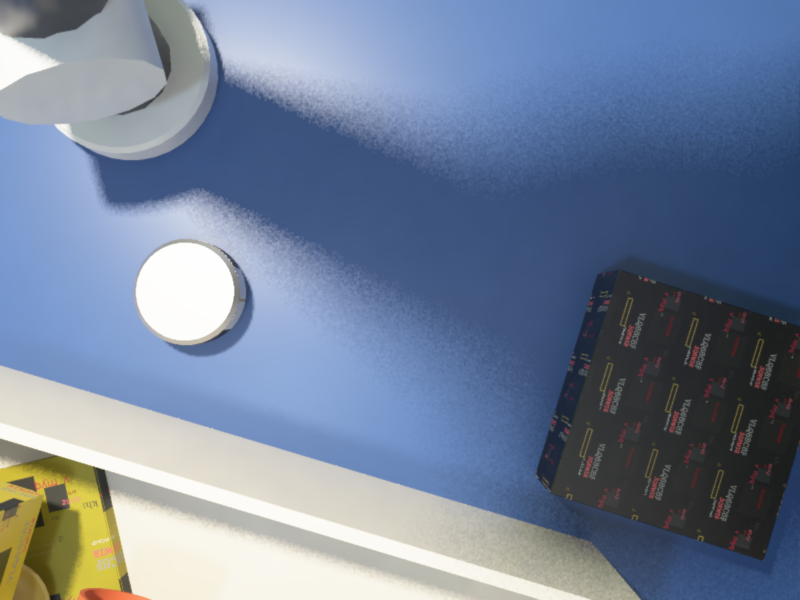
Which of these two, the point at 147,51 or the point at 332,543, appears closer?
the point at 147,51

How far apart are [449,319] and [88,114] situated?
0.317 metres

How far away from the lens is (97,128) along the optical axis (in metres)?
0.632

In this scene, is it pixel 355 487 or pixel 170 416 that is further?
pixel 170 416

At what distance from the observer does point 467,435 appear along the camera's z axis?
2.171ft

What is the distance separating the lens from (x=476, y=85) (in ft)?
2.192

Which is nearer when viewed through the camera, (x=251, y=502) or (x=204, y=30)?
(x=251, y=502)

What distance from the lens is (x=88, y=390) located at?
2.174 feet

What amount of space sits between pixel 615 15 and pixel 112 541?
60.1cm

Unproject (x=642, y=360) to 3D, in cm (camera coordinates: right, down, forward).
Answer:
(18.2, 4.5, 59.4)

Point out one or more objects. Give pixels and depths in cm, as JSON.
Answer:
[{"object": "box", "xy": [678, 413], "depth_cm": 59.3}]

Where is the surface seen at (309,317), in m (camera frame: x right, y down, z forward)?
(-0.076, 0.015, 0.664)

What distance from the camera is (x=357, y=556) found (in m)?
0.656

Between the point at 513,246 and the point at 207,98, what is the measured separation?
280 mm

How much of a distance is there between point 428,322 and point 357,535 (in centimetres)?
22.0

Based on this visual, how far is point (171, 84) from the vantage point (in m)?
0.633

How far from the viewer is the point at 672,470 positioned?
1.944 ft

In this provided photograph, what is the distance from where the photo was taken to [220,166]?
667 mm
